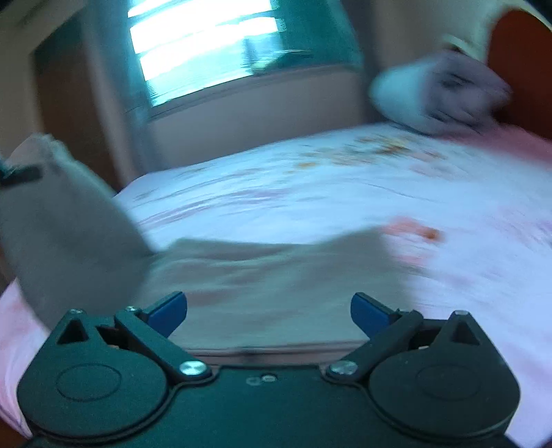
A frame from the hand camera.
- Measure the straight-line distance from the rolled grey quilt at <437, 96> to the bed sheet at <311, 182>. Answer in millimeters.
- ~580 mm
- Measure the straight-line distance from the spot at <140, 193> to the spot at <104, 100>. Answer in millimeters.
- ~1177 mm
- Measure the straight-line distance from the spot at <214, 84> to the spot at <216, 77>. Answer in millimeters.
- ~60 mm
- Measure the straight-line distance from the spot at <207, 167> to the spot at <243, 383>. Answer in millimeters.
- ~1109 mm
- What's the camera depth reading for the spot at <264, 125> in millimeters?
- ~1558 mm
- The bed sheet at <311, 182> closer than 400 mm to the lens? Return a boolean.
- false
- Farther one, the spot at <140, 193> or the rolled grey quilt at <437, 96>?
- the spot at <140, 193>
